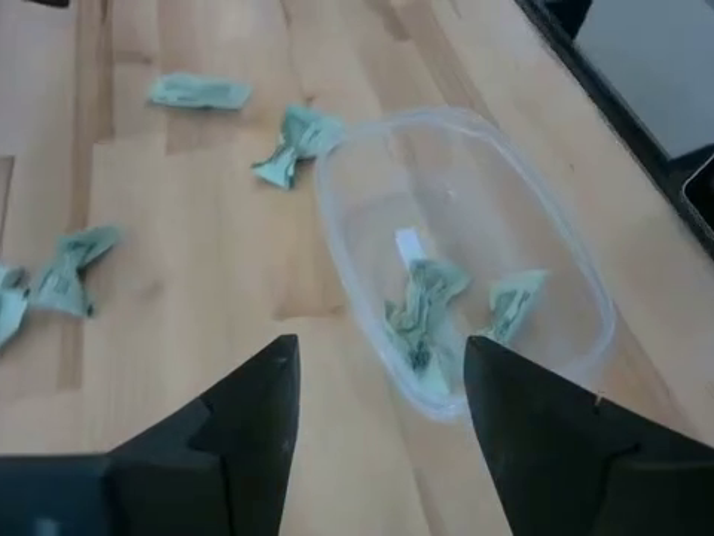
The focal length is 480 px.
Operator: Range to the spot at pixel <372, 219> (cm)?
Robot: around 26.2 cm
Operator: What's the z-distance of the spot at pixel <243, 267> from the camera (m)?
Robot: around 0.242 m
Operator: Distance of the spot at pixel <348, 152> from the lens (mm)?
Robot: around 288 mm
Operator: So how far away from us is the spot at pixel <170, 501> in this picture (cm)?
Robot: around 4.3 cm
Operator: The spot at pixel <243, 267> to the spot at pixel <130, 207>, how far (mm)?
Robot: around 76 mm
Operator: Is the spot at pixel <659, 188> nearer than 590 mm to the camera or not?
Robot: yes
